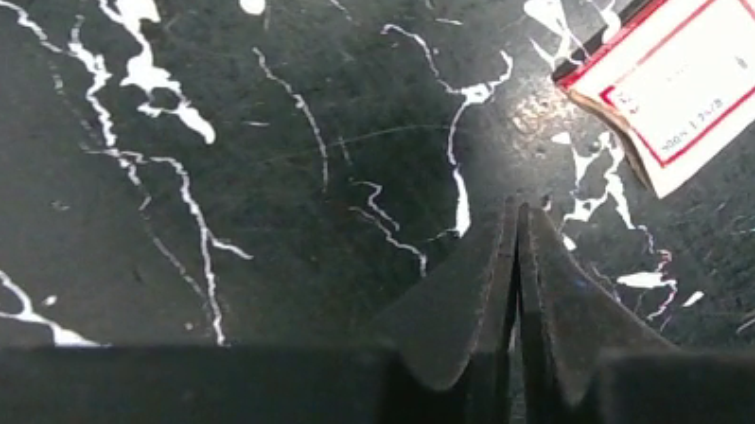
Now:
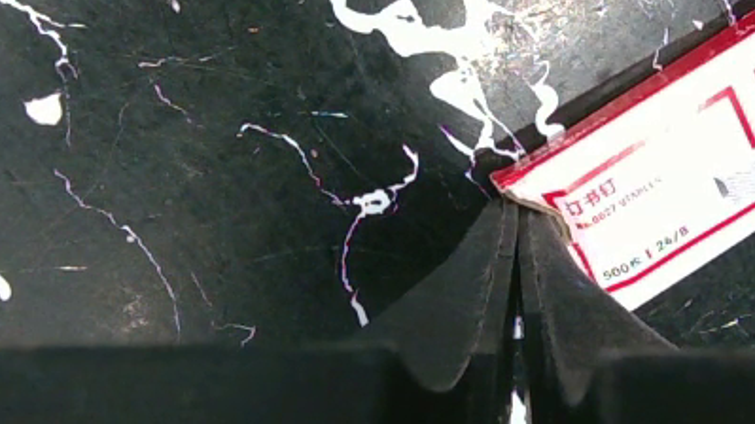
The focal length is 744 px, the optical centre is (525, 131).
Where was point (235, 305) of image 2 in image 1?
[368, 166]
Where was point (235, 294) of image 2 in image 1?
[369, 157]
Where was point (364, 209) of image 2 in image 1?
[469, 98]
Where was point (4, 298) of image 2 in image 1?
[209, 142]
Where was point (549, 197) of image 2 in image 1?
[603, 94]
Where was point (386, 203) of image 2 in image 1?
[486, 95]
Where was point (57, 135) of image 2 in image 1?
[259, 22]
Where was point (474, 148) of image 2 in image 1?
[554, 57]
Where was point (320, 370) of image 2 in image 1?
on the gripper
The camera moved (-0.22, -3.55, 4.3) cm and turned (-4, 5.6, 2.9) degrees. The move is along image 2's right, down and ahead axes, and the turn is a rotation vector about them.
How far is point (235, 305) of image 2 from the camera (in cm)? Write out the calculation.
Same point in image 1: (368, 166)
Lens distortion: small
Without the rotation = (368, 166) rotated by (4, -5.6, -2.9) degrees = (291, 124)
Disparity in y = 124 − 305 = -181 px
Pixels from centre = 124 − 131 = -7 px
Depth = (focal length × move down − pixels from centre × move ahead) / disparity = (744 × (-3.55) − (-7) × 4.3) / (-181) = (-2641.2 − (-30.1)) / (-181) = -2611.1 / (-181) = 14.4 cm
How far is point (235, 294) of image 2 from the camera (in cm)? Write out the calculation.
Same point in image 1: (369, 157)
Lens distortion: small
Without the rotation = (369, 157) rotated by (4, -5.6, -2.9) degrees = (292, 115)
Disparity in y = 115 − 294 = -179 px
Pixels from centre = 115 − 131 = -16 px
Depth = (focal length × move down − pixels from centre × move ahead) / disparity = (744 × (-3.55) − (-16) × 4.3) / (-179) = (-2641.2 − (-68.8)) / (-179) = -2572.4 / (-179) = 14.4 cm
